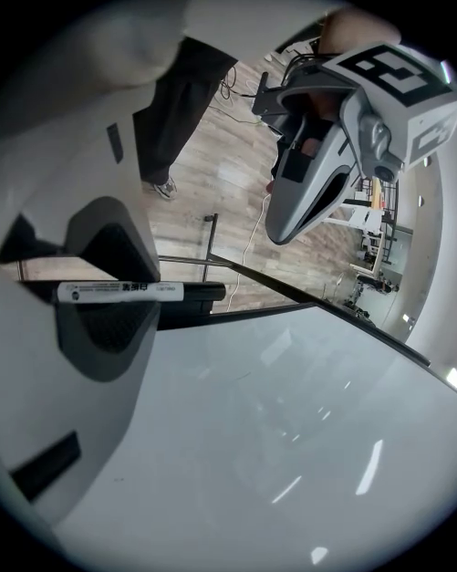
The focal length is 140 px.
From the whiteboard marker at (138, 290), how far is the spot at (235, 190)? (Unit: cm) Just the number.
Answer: 113
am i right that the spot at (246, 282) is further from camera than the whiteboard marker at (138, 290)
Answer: Yes.
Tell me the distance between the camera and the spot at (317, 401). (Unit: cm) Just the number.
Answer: 8
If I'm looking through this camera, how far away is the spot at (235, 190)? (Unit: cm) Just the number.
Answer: 95
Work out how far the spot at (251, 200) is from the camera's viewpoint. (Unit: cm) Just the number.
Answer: 104
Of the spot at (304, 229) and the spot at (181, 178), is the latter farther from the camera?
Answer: Yes.
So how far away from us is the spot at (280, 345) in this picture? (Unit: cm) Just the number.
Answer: 15
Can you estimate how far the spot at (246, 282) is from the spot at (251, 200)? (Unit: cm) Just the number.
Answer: 74
